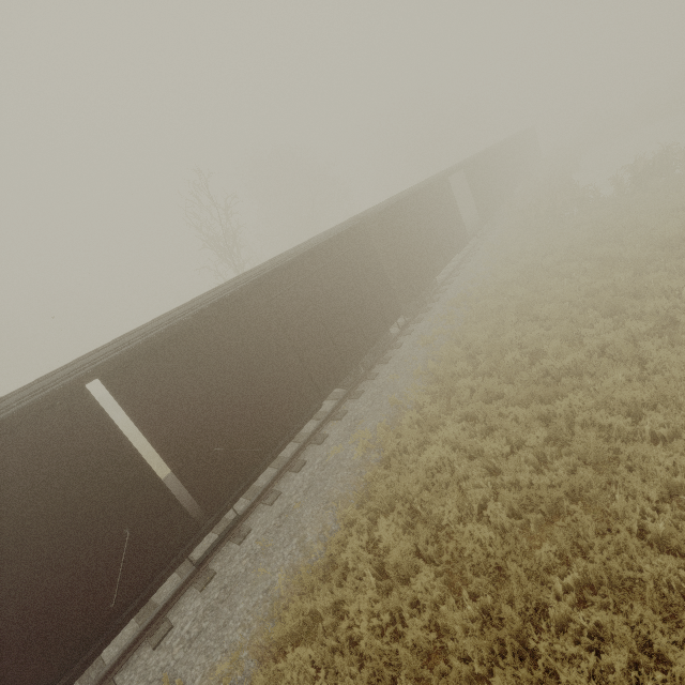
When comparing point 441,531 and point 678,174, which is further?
point 678,174

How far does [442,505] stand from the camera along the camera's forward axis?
6625 mm

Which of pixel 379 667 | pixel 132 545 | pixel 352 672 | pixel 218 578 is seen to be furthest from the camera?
pixel 218 578

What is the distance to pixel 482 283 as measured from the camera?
15.8 meters

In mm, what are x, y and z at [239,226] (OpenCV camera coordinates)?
(-6418, -7216, 21281)

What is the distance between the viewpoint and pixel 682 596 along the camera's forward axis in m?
4.19

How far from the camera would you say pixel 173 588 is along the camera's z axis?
287 inches

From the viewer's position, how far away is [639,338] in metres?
8.26

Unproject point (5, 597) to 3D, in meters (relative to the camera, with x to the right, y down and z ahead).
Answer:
(-4.52, 3.43, 4.60)

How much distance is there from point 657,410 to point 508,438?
2.58 metres

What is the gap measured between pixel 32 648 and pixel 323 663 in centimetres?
407

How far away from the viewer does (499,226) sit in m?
24.0

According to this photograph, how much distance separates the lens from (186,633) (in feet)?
20.4

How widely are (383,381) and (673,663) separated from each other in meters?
8.37

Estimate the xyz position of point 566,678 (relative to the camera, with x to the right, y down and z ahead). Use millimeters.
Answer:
(2413, 3611, 3686)

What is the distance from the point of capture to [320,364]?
9.42 m

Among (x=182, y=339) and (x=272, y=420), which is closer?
(x=182, y=339)

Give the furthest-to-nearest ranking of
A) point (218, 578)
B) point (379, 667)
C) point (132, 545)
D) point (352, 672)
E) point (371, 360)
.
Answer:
1. point (371, 360)
2. point (218, 578)
3. point (132, 545)
4. point (352, 672)
5. point (379, 667)

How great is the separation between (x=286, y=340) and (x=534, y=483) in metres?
6.04

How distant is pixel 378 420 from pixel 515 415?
3.59m

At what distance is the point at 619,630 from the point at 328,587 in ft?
13.9

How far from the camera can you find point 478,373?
33.0 feet

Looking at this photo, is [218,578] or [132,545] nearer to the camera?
[132,545]
